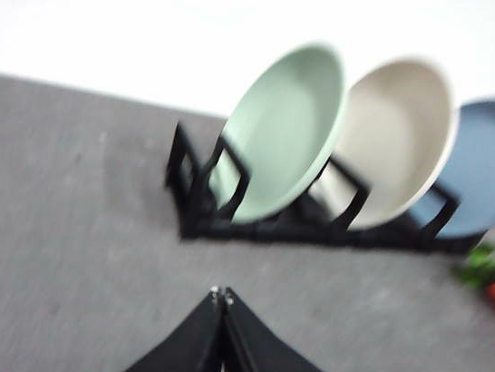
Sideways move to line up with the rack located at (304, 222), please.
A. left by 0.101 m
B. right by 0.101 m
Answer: B. right by 0.101 m
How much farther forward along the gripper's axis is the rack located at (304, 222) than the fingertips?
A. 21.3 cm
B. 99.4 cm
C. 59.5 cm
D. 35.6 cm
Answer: D. 35.6 cm
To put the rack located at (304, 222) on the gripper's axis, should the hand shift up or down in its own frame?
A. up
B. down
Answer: B. down
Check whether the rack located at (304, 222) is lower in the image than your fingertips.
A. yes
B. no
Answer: B. no
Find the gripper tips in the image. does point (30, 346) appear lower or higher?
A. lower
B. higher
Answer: A. lower
